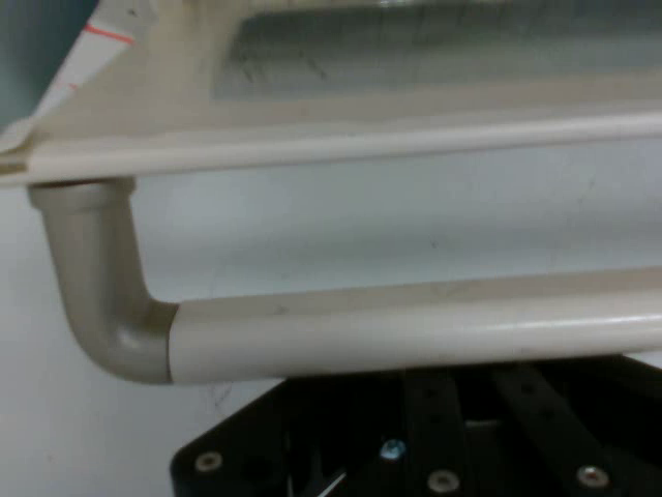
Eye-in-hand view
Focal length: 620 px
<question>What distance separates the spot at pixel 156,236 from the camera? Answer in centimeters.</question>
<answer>About 32.4 cm</answer>
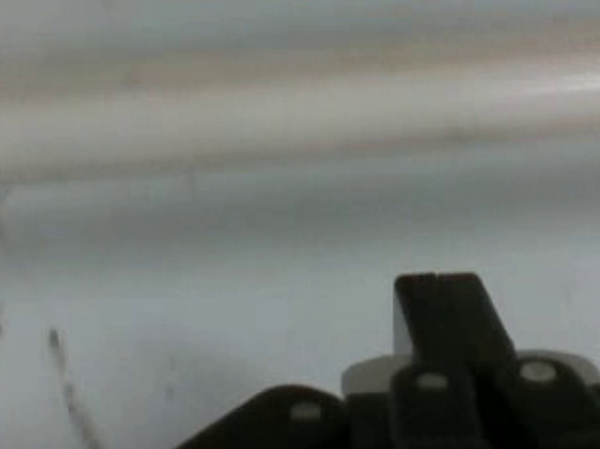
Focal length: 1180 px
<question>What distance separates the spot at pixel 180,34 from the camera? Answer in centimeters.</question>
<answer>About 31.1 cm</answer>
